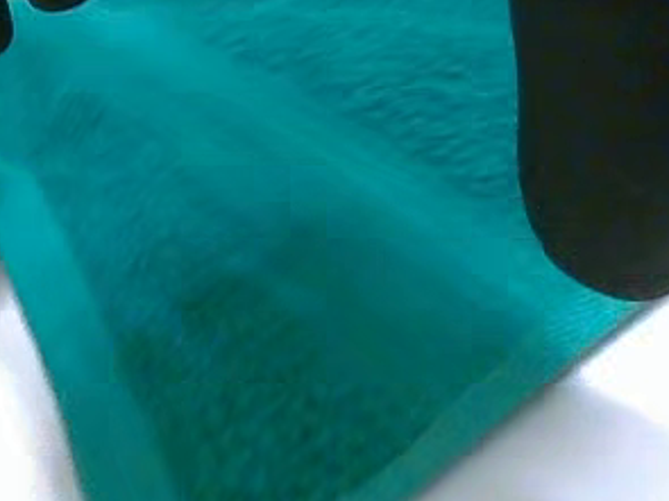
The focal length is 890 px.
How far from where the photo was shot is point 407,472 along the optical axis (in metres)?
0.153

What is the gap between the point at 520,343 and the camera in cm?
16.1

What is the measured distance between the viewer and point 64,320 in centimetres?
22.4

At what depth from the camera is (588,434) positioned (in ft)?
0.479

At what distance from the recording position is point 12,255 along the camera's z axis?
0.255m

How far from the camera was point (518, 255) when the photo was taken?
179 millimetres

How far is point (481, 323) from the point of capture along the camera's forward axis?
169mm

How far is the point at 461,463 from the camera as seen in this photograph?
5.91 inches

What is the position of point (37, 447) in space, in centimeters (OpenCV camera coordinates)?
(-7.1, 4.8, 20.8)

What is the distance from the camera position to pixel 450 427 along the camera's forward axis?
15.5cm
